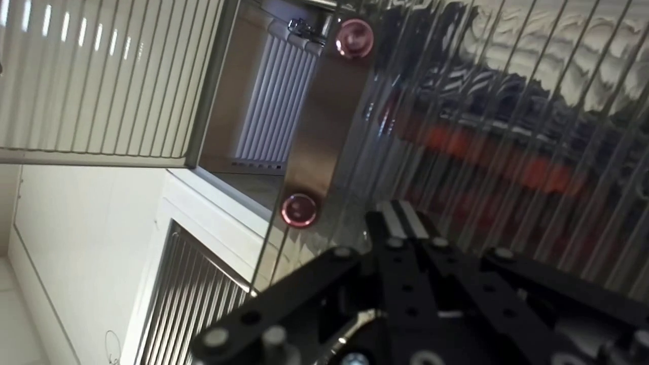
The surface at (212, 266) appears at a camera distance of 369mm.
The depth of the surface at (224, 187) is 369mm.
The surface at (216, 229) is at a depth of 362mm.
Between the surface at (293, 51) and the surface at (43, 115), the nearer to the camera turns out to be the surface at (43, 115).
The segment joining the surface at (151, 129) and the surface at (216, 229) has a length of 114mm.
In the comparison between the surface at (55, 40) and the surface at (151, 129), the closer to the camera is the surface at (55, 40).
The estimated distance from the surface at (55, 40) to the surface at (43, 115) is 57mm.
